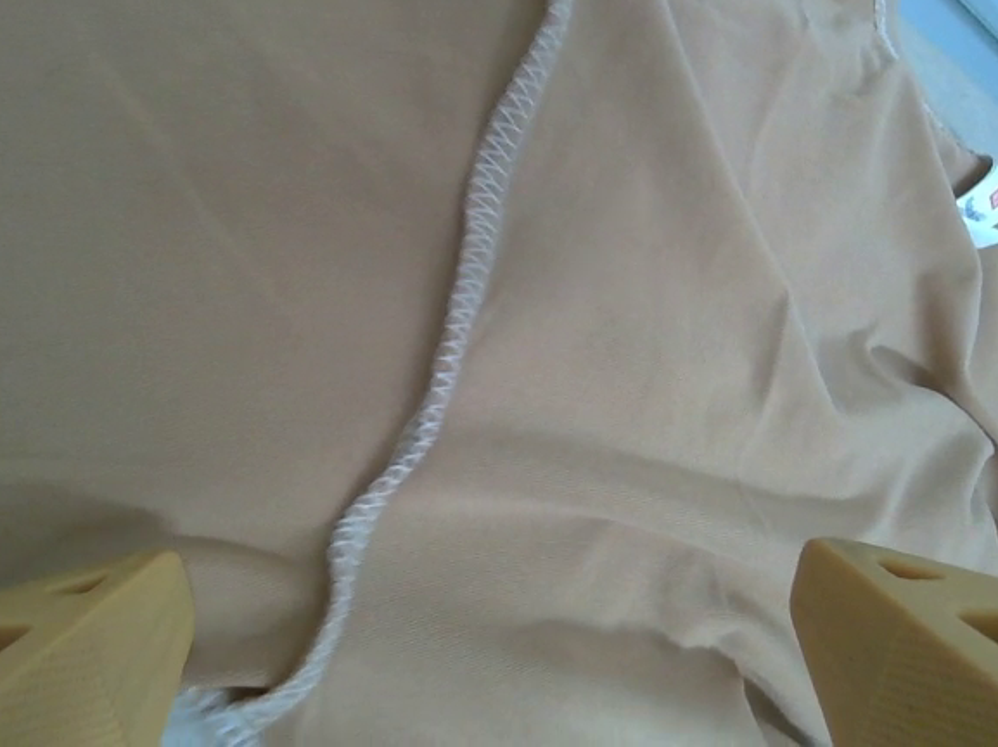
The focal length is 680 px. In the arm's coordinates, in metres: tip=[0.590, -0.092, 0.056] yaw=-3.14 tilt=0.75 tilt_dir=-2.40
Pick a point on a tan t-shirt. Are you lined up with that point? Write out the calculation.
Tan t-shirt: at (192, 263)
Going straight down, the gripper lands at: (388, 524)
Gap right in the image ≈ -0.033 m
Gap up in the image ≈ 0.043 m
Image right, in the arm's axes = (cos(yaw), sin(yaw)) = (cos(-3.14), sin(-3.14)) = (-1.000, -0.002)
Image up, in the arm's axes = (-sin(yaw), cos(yaw)) = (0.002, -1.000)
Move = gap right · image right + gap up · image up = -0.033 · (-1.000, -0.002) + 0.043 · (0.002, -1.000) = (0.033, -0.043) m
New position = tip + move = (0.590, -0.092) + (0.033, -0.043) = (0.623, -0.135) m
Distance to move = √(0.033² + (-0.043)²) = 0.054 m
Lined up (within 0.02 m)? 0.054 ≥ 0.02, so no
